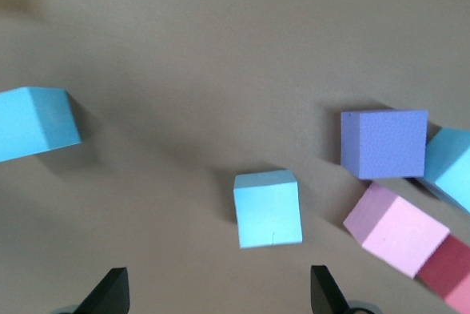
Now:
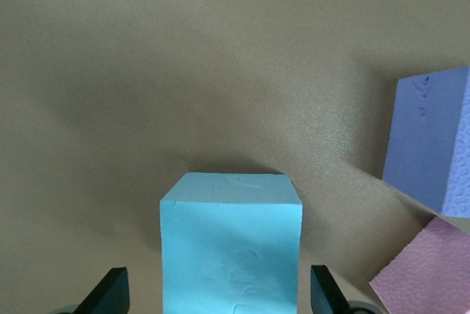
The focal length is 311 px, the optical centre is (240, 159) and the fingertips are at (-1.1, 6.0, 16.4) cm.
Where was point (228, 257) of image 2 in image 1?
[267, 210]
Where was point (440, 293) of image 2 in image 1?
[371, 218]
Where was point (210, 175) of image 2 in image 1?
[249, 175]
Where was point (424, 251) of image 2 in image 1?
[366, 200]
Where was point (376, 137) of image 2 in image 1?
[334, 143]
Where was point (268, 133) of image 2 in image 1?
[276, 149]
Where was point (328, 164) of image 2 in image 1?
[310, 161]
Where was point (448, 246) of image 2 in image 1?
[376, 195]
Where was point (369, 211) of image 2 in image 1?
[336, 183]
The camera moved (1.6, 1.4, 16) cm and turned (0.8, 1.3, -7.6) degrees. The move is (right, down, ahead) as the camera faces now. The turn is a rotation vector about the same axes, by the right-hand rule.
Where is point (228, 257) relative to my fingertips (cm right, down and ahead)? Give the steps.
Match in image 1: (267, 210)
Lens distortion: small
Corrected for the turn = (267, 210) rotated by (-0.8, -1.3, 7.6) degrees = (253, 217)
Parallax in y = 217 - 257 = -40 px
Pixels from centre = 217 - 159 = 58 px
Depth = (focal length * move down - pixels from centre * move ahead) / parallax = (311 * 1.4 - 58 * 16) / (-40) = (435.4 - 928) / (-40) = -492.6 / (-40) = 12.3 cm
Right of the camera = (x - centre x) * depth / focal length = (228 - 240) * 12.3 / 311 = -0.5 cm
Down from the camera = (y - centre y) * depth / focal length = (257 - 159) * 12.3 / 311 = 3.9 cm
From the fingertips = (right, down, depth) - fingertips = (-0.5, 3.9, 12.3) - (-1.1, 6.0, 16.4) = (0.6, -2.1, -4.1) cm
Would closing now pinch that exact spot? no
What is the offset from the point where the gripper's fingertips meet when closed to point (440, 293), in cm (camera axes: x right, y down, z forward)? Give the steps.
Match in image 1: (371, 218)
Lens distortion: small
Corrected for the turn = (371, 218) rotated by (-0.8, -1.3, 7.6) degrees = (354, 238)
Parallax in x = 354 - 440 = -86 px
Pixels from centre = 354 - 240 = 114 px
Depth = (focal length * move right - pixels from centre * move ahead) / parallax = (311 * 1.6 - 114 * 16) / (-86) = (497.6 - 1824) / (-86) = -1326.4 / (-86) = 15.4 cm
Right of the camera: about 10.1 cm
Down from the camera: about 6.7 cm
From the fingertips = (right, down, depth) - fingertips = (10.1, 6.7, 15.4) - (-1.1, 6.0, 16.4) = (11.2, 0.7, -1.0) cm
Would closing now pinch that exact spot? no
